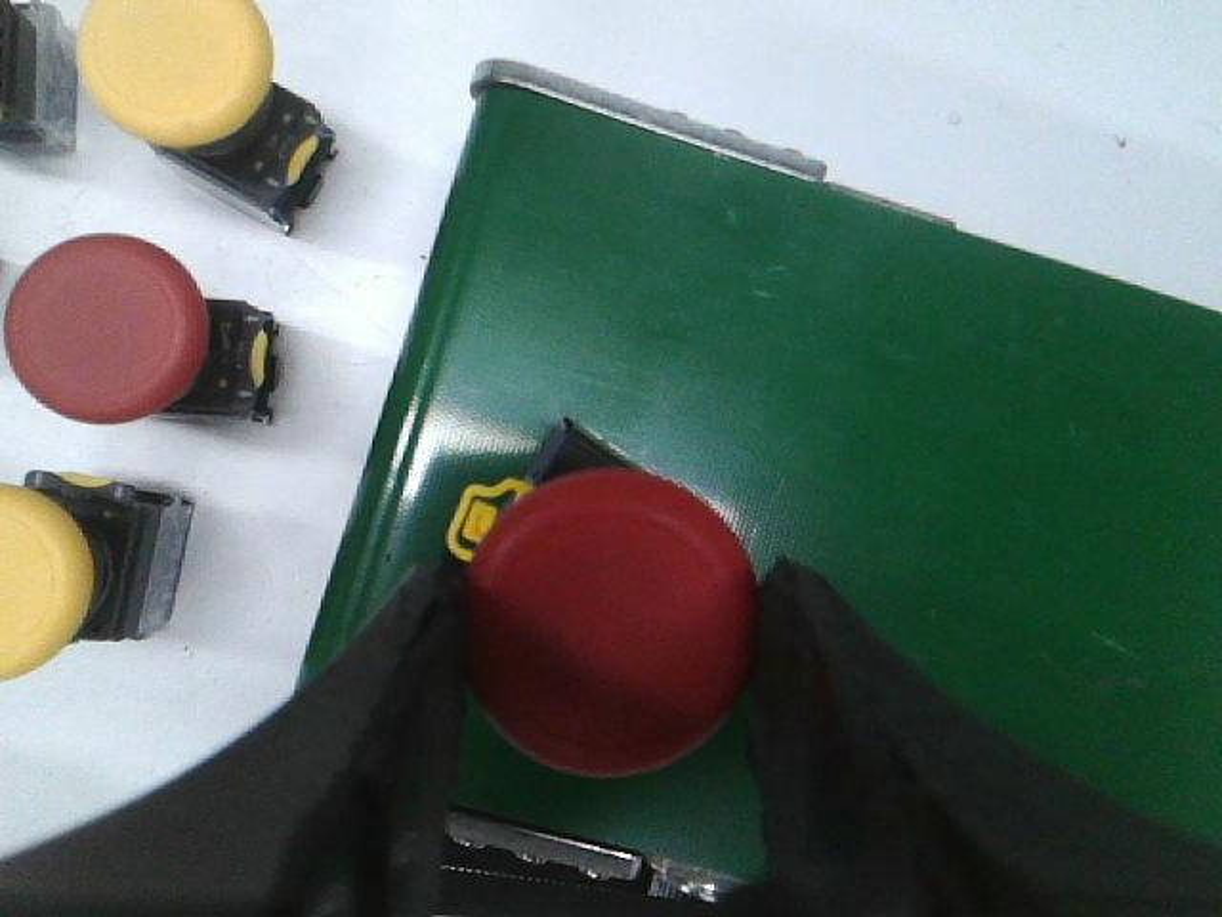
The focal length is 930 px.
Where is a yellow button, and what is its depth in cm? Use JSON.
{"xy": [176, 67], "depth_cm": 19.3}
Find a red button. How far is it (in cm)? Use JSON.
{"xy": [107, 316], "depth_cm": 18.9}
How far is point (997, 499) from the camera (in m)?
0.211
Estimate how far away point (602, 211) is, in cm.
20.5
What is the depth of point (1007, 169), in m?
0.293
